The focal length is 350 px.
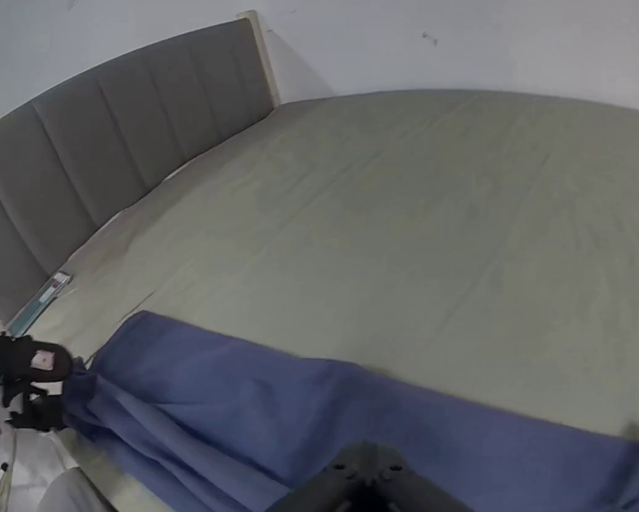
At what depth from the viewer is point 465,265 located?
13.09 inches

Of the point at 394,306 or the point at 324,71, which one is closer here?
the point at 394,306

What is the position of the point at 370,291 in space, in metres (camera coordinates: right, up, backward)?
(0.049, -0.035, -0.338)

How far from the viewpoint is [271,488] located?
0.646 feet

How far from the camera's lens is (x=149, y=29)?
50.51 inches

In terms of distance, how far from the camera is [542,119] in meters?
0.64

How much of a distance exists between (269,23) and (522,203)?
112.0 cm

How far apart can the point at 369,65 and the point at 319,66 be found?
0.584 ft

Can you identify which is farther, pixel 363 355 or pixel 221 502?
pixel 363 355

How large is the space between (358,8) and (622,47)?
2.583 ft

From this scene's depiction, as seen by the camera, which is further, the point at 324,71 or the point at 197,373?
the point at 324,71

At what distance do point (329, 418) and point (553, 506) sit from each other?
0.532ft

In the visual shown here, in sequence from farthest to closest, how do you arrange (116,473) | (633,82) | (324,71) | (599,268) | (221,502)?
(324,71)
(633,82)
(599,268)
(116,473)
(221,502)

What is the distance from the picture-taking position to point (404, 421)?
0.704 feet

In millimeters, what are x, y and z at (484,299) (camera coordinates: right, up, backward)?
(149, -37, -291)

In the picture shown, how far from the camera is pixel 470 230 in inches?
14.80

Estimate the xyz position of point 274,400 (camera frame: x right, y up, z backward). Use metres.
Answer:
(-0.036, -0.110, -0.254)

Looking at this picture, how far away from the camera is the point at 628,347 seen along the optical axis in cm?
20.5

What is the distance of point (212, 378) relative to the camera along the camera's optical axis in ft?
0.94

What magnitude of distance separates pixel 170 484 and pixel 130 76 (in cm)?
88.0

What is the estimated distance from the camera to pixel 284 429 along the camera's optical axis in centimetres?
23.2

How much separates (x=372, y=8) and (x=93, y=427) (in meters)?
1.19

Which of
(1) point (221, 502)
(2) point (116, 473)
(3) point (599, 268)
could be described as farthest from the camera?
(3) point (599, 268)
